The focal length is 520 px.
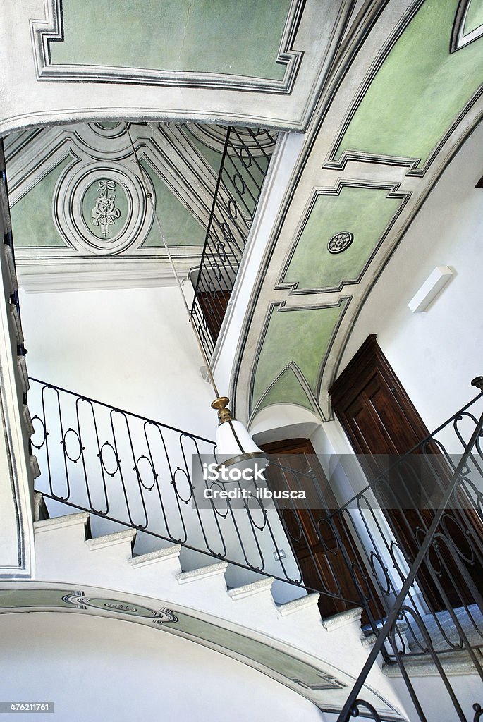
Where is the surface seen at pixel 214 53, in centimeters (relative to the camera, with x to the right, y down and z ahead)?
(-16, -176, 298)

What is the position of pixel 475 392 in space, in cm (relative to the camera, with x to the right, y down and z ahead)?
(174, 23, 387)

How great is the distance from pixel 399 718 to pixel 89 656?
2.27 metres

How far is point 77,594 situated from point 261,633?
1286 mm

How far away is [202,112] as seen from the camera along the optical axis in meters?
3.12

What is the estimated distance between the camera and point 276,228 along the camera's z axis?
405 cm

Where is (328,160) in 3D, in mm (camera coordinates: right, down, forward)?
(619, -1421, 3688)

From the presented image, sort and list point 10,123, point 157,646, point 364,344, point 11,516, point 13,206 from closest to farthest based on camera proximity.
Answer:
1. point 10,123
2. point 11,516
3. point 157,646
4. point 364,344
5. point 13,206

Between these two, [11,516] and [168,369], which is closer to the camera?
[11,516]

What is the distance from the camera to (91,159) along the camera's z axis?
6.39 meters

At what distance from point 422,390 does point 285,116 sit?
249 centimetres

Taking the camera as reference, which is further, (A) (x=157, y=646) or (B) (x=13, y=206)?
(B) (x=13, y=206)

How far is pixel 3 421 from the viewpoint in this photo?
118 inches

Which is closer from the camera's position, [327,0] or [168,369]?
[327,0]

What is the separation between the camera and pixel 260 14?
2895 mm

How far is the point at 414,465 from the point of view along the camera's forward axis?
14.7ft

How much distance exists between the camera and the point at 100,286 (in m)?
6.50

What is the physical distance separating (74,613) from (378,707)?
2.34 metres

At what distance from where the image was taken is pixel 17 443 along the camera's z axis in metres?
3.08

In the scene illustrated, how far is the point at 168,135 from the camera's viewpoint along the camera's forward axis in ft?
22.0

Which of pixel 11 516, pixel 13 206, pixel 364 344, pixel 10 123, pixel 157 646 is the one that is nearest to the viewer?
pixel 10 123

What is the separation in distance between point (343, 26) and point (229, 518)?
156 inches

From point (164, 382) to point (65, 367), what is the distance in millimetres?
1082
